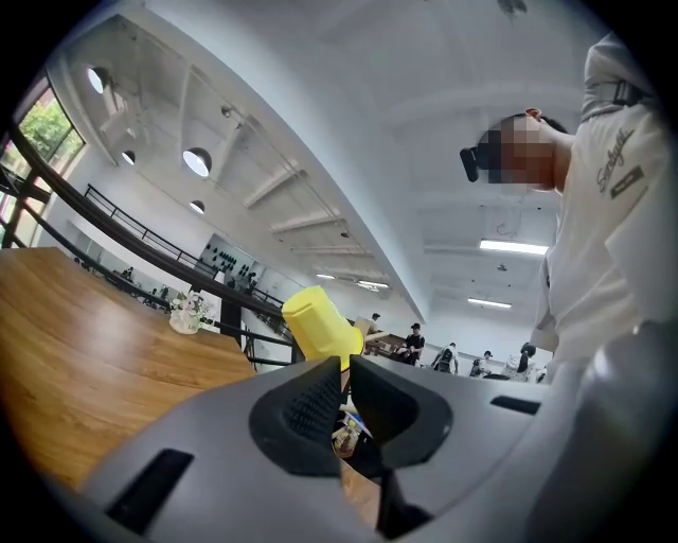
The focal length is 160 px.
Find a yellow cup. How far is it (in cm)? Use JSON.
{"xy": [323, 334], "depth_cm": 14.3}
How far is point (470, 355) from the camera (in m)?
3.914
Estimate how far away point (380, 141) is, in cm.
180.7
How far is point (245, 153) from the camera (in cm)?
310.2
